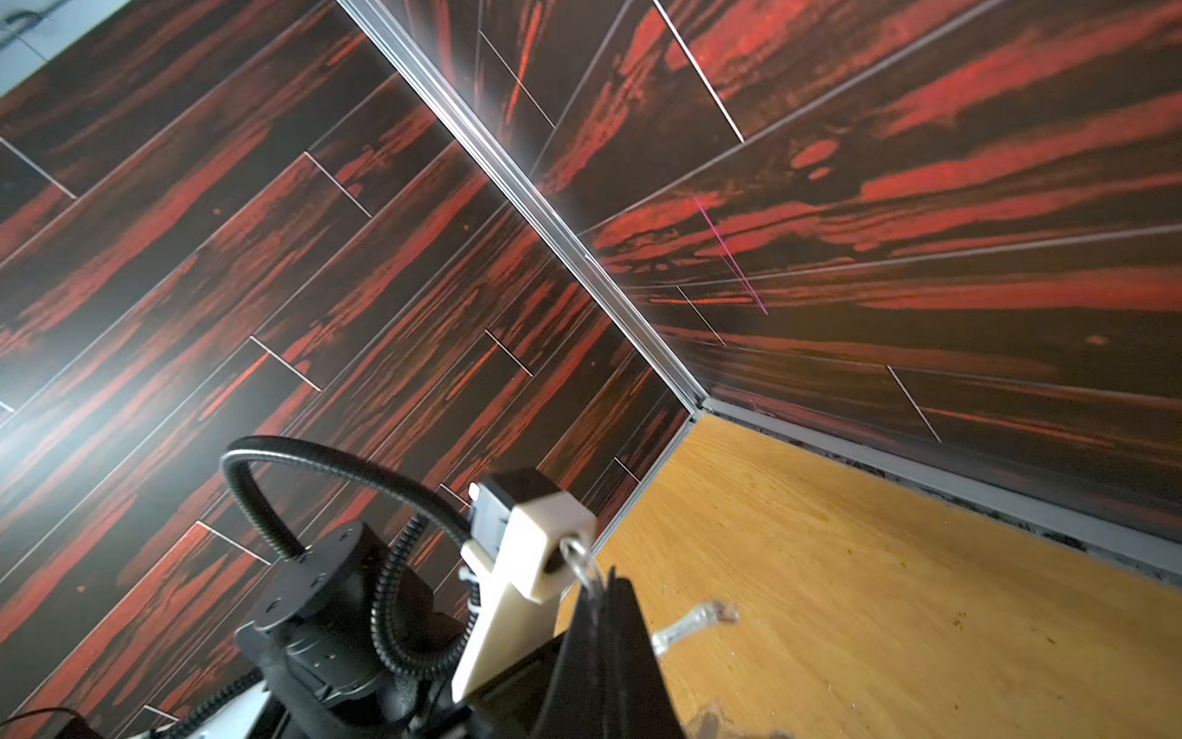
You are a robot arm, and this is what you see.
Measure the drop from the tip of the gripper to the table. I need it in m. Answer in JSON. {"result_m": 0.374}
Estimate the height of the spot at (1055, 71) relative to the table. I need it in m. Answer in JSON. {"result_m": 0.340}
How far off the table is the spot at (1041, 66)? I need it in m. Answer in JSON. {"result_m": 0.344}
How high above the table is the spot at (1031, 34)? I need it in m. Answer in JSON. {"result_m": 0.357}
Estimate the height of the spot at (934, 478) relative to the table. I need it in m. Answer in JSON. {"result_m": 0.000}
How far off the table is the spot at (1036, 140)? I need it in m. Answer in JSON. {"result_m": 0.315}
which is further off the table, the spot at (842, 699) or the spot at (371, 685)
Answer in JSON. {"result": "spot at (371, 685)"}
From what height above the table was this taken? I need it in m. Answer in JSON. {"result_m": 0.439}
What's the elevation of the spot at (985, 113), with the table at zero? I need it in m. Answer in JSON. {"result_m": 0.334}
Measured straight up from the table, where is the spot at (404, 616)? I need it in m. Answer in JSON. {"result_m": 0.363}
